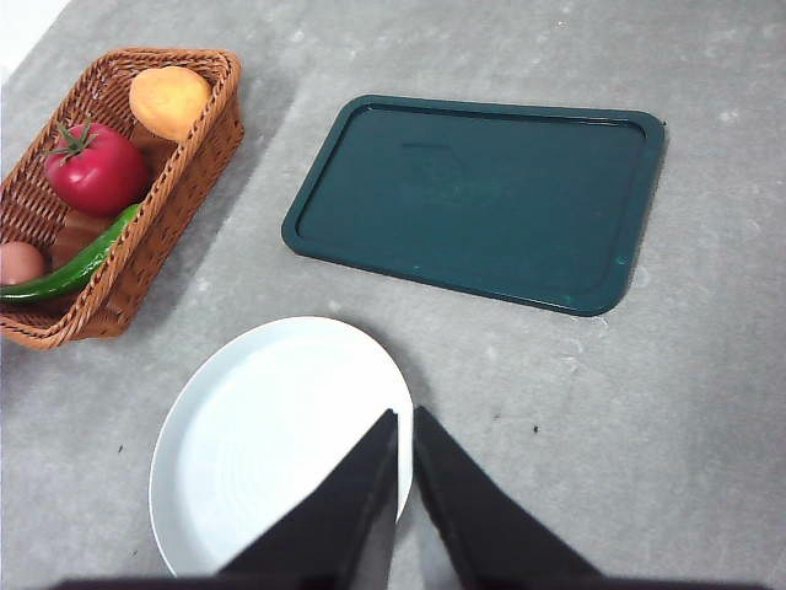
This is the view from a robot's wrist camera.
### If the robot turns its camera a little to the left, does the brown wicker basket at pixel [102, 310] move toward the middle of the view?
yes

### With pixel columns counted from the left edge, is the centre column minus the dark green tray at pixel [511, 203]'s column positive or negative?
negative

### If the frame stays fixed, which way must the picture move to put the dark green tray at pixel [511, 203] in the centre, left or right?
left

